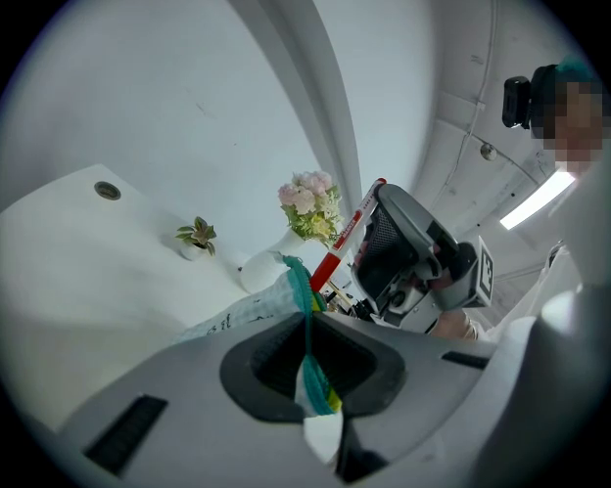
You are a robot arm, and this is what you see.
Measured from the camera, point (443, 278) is 0.112 m away.
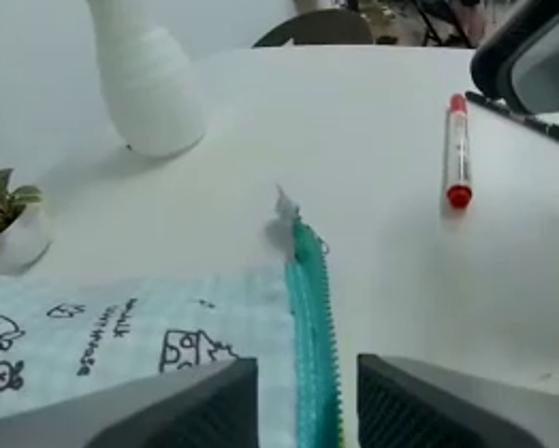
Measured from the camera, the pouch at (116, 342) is 0.118 m away.
